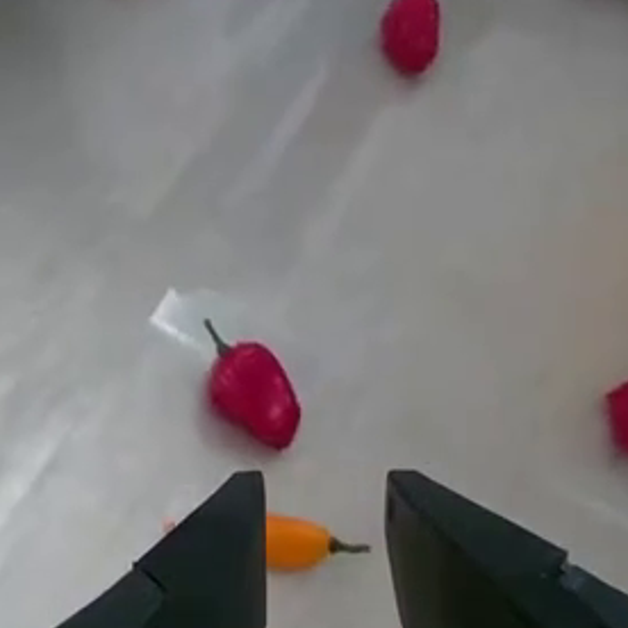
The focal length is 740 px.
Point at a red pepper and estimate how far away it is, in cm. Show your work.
Pixel: (251, 390)
Opposite edges: (226, 416), (267, 351)
Size in pixels = √((267 − 226)² + (416 − 351)²) = 77 px
Actual size ≈ 2.7 cm
Depth = focal length × actual size / size in pixels = 740 × 2.7 / 77 = 25.9 cm
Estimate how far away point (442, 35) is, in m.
0.387
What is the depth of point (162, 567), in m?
0.074
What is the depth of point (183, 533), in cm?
8.3
